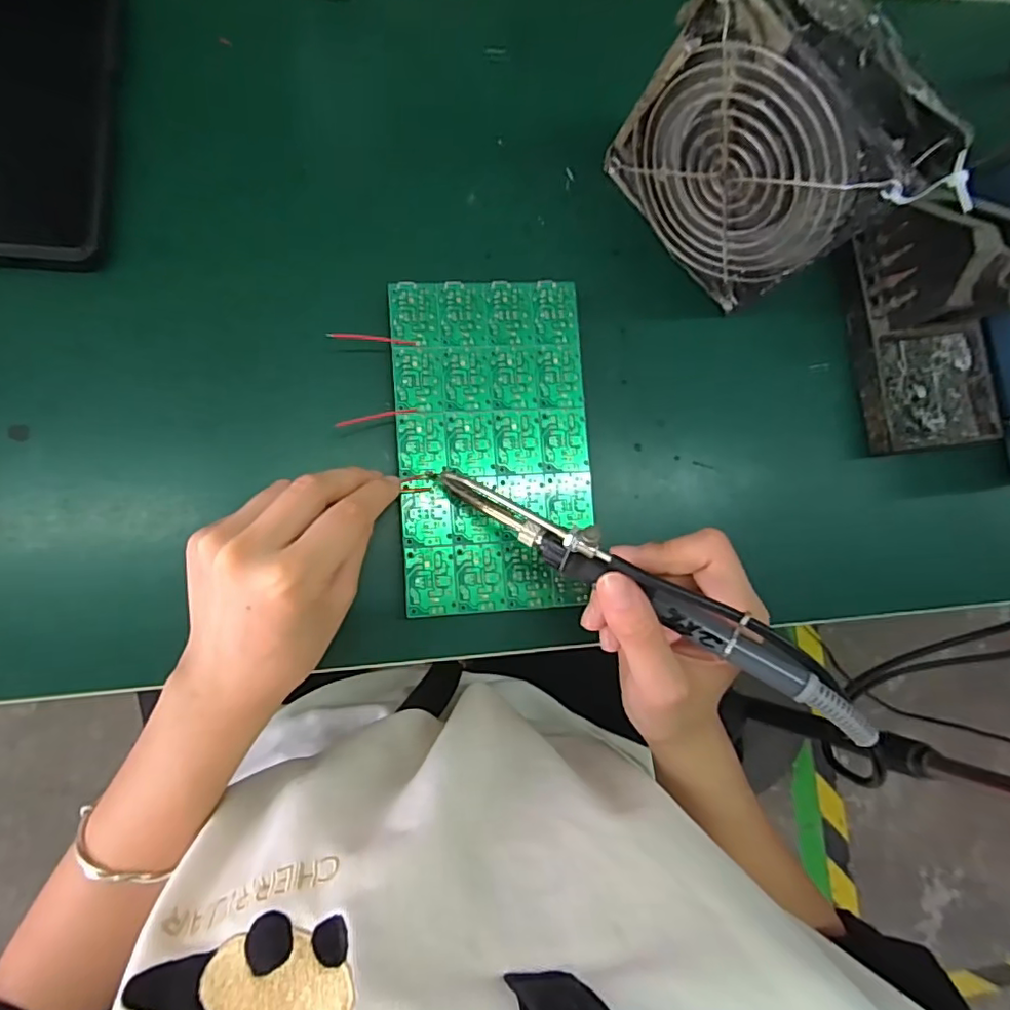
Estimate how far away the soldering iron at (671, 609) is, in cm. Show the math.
Edge pixels: (431, 474), (880, 733)
Real size across the line of sight ≈ 22.5 cm
Apparent size = sqrt((880 - 431)^2 + (733 - 474)^2) = 518 px
Focal length ≈ 590 px
Distance = focal length * real size / apparent size = 590 * 22.5 / 518 = 25.6 cm
